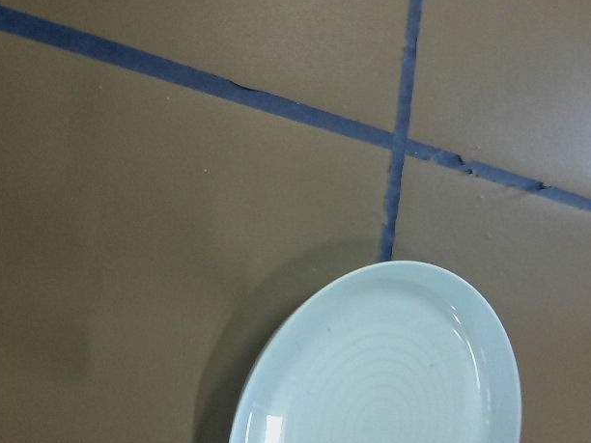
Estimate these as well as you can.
<question>From the spot at pixel (330,147), how far is the spot at pixel (537,191) (cm)? Tell me briefly.</question>
<answer>Approximately 16.9 cm.</answer>
<question>What's nearer the camera in this picture, the spot at pixel (32,157) or the spot at pixel (309,62)? Answer in a sentence.</question>
<answer>The closer one is the spot at pixel (32,157).</answer>
<question>Can you tell how far the spot at pixel (330,147) is from the camera (cm)? Tell me briefly.</question>
<answer>Estimated at 23.8 cm.</answer>
<question>Is it the case that the spot at pixel (189,275) lies farther from the camera than the spot at pixel (484,200)?</question>
<answer>no</answer>
<question>the spot at pixel (105,404) further from lens than the spot at pixel (537,191)</question>
<answer>no</answer>
